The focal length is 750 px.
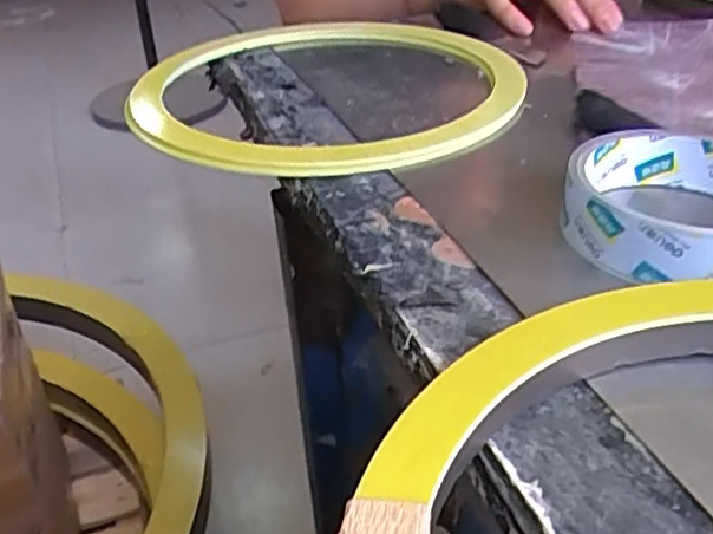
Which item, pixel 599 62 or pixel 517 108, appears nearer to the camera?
pixel 517 108

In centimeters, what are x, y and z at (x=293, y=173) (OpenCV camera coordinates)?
(-2.9, -4.4, 34.6)

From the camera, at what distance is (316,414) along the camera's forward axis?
1.933 feet

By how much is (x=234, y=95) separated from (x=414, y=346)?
255mm

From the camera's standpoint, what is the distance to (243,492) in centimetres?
108.0

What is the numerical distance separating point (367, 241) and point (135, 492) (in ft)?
2.72

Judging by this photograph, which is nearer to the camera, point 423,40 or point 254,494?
point 423,40

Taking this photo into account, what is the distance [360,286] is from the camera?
28.4 cm

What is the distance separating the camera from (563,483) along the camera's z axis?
19.7 centimetres

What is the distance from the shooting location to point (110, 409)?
3.256 feet

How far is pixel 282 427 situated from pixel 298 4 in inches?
30.04

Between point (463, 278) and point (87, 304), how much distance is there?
91.3 centimetres

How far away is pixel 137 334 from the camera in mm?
1047

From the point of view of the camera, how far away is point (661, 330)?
0.23 m

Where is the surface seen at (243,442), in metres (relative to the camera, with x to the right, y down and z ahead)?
(-0.202, 0.314, 1.335)

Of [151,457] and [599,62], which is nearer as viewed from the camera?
[599,62]

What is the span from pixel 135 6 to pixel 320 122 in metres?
2.09

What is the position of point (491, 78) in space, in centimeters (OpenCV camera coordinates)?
(7.6, -10.5, 41.7)

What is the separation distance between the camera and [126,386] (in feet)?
3.42

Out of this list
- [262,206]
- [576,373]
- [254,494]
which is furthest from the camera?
[262,206]

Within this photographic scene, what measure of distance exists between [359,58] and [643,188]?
0.21 m

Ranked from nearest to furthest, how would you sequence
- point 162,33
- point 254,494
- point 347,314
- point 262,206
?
point 347,314
point 254,494
point 262,206
point 162,33

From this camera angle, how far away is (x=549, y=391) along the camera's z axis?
225mm
